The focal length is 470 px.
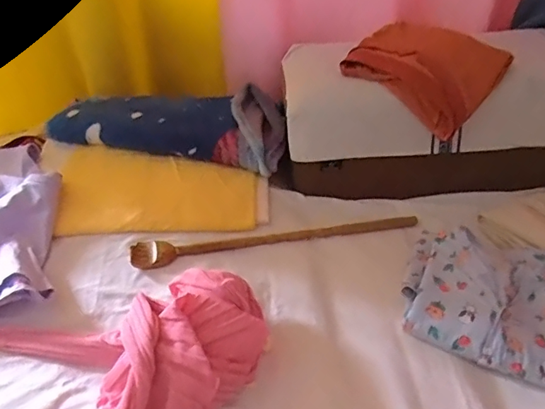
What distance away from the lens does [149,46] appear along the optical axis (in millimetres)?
994

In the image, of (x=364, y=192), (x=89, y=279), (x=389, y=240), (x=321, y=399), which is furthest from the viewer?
(x=364, y=192)

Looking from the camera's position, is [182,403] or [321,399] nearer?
[182,403]

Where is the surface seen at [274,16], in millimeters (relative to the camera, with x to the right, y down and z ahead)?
(4, -358, 898)

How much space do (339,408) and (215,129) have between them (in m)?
0.520

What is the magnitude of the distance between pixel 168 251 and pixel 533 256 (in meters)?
0.525

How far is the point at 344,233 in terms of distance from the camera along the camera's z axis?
74.9 centimetres

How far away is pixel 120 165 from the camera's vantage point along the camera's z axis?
78.8cm

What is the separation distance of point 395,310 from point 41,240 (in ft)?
1.724

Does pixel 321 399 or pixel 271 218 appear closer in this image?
pixel 321 399

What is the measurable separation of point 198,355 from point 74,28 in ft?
2.286

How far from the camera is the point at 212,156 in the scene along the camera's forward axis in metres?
0.845

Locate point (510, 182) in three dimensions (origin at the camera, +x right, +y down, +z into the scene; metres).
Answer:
(0.418, -0.038, 0.829)

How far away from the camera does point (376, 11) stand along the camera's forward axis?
86.2 centimetres

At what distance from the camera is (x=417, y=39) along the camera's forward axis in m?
0.779

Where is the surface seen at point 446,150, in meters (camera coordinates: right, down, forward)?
(0.294, -0.091, 0.799)

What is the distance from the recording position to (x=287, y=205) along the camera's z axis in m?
0.784

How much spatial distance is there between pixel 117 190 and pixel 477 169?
607 millimetres

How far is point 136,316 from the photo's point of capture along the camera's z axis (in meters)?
0.545

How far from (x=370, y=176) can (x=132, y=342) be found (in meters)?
0.497

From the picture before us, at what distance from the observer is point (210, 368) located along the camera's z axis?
51.3cm

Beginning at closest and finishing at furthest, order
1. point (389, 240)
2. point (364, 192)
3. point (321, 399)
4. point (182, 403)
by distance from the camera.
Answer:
point (182, 403), point (321, 399), point (389, 240), point (364, 192)
